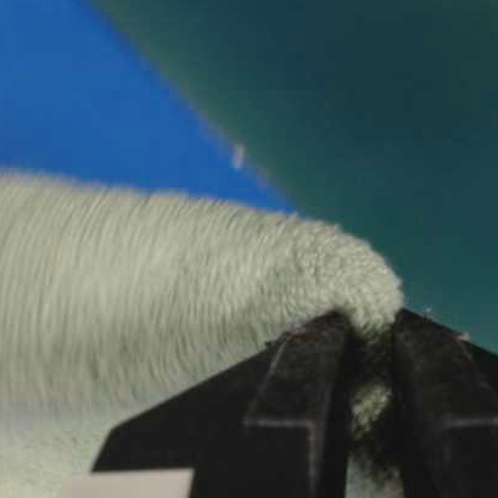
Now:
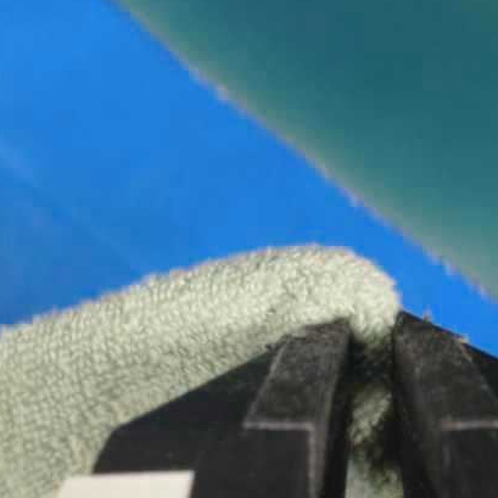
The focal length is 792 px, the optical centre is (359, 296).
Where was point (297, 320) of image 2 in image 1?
moved
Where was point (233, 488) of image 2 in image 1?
on the gripper
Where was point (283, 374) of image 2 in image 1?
on the gripper
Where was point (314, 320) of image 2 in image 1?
moved
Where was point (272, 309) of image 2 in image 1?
moved
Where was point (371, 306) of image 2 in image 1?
moved
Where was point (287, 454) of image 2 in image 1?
on the gripper
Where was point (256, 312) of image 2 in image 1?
moved
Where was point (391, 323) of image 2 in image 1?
moved
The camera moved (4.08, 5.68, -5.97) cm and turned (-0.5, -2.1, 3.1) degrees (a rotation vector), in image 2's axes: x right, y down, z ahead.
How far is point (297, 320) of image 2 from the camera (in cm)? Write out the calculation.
Same point in image 1: it moved, so can't triangulate
Depth by eye ≈ 14.4 cm
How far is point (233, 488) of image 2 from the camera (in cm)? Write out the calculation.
Same point in image 1: it moves with the camera, so can't triangulate
Depth by eye ≈ 7.9 cm
